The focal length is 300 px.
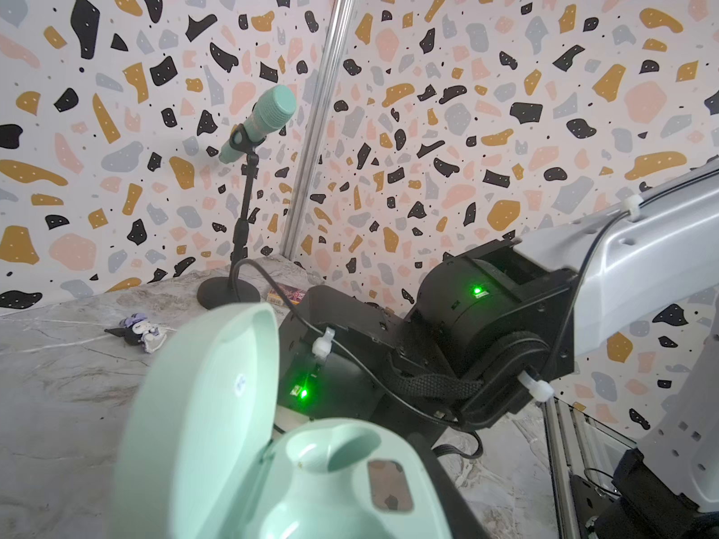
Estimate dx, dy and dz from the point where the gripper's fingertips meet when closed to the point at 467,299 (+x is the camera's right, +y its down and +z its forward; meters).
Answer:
(0.068, -0.039, 0.086)

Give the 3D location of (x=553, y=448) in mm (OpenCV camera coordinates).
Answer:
(331, 289, 526)

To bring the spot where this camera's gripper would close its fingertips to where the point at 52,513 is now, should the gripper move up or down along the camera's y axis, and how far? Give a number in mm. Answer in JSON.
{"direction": "down", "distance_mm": 131}

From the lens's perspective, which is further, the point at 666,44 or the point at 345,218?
the point at 345,218

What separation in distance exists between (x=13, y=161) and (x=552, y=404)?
3.141 ft

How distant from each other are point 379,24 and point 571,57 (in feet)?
1.268

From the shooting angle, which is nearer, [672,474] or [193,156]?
[672,474]

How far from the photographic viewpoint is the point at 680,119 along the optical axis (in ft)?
1.776

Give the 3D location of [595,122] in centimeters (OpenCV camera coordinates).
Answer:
(42.4, -24.6, 58.8)

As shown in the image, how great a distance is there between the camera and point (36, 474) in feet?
0.780

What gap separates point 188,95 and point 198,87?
2.2 centimetres

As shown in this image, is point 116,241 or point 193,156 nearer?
point 116,241

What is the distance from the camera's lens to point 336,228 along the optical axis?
32.91 inches

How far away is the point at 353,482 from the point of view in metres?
0.063

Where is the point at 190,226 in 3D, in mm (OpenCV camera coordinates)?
(-342, -79, 590)

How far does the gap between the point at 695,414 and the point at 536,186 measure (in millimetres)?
446

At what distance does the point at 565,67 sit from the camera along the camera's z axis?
23.40 inches

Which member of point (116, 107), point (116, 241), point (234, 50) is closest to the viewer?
point (116, 107)

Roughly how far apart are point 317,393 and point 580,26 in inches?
29.41

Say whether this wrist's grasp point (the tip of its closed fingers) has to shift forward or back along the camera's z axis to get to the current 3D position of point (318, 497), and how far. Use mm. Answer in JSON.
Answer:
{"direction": "back", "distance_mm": 30}

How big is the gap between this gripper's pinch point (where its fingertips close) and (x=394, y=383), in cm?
7.8

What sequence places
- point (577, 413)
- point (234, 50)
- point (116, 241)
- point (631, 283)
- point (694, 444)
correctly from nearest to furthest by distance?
point (631, 283) < point (694, 444) < point (116, 241) < point (234, 50) < point (577, 413)

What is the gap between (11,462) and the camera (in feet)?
0.781

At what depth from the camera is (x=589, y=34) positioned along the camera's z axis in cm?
57.5

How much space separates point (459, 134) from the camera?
680mm

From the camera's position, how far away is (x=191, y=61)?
47.9 centimetres

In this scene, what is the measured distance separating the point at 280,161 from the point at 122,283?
42.0 centimetres
